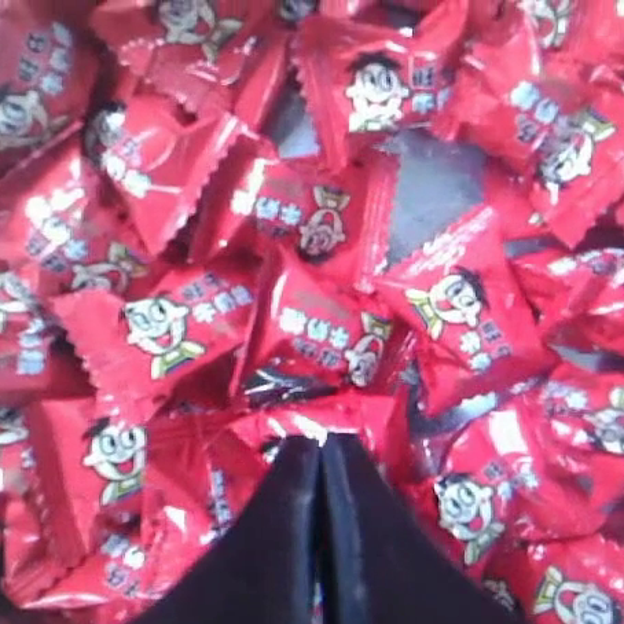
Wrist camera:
### In terms of the image's left and right, which way does the cartoon-faced candy at (377, 92) go to reach the red candy at (22, 90)?
left

### After a forward step of 6 centimetres, would the gripper's fingertips sit short of the cartoon-faced candy at (377, 92)? Write 1 for yes and 0 for no.
0

